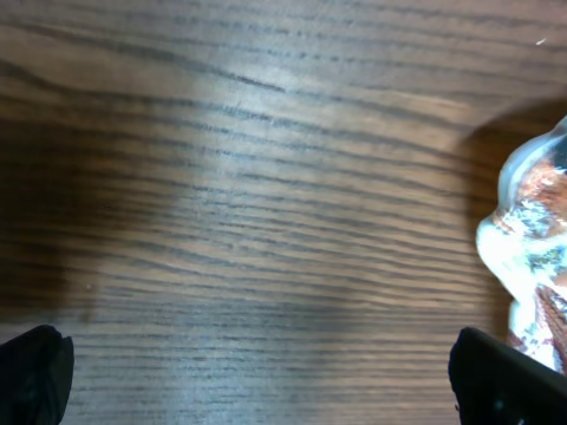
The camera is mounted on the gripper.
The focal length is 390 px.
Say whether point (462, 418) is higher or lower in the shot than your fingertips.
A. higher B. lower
B. lower
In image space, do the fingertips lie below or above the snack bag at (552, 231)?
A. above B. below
B. below
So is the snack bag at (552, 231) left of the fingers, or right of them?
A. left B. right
B. right
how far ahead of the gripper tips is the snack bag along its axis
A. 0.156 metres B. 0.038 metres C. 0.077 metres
B. 0.038 metres
